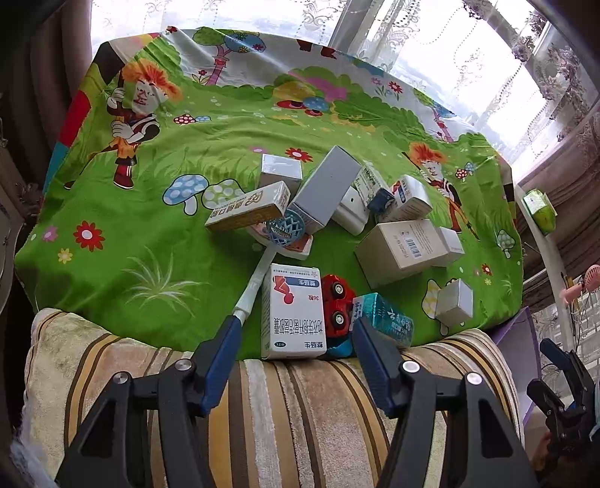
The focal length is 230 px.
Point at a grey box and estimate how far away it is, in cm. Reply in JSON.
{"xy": [330, 187], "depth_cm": 20.4}
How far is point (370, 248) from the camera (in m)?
0.227
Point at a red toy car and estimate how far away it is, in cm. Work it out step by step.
Position in the image: (337, 304)
Endpoints: (337, 276), (342, 338)
Size in pixels = √((342 − 337)² + (338 − 276)²) = 62 px
Actual size ≈ 5.2 cm
Depth = focal length × actual size ÷ size in pixels = 230 × 5.2 ÷ 62 = 19.3 cm
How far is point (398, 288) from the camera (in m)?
0.248
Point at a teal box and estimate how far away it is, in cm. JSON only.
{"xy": [386, 319], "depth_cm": 17.2}
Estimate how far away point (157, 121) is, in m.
0.262
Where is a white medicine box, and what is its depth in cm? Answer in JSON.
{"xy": [294, 311], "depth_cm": 15.9}
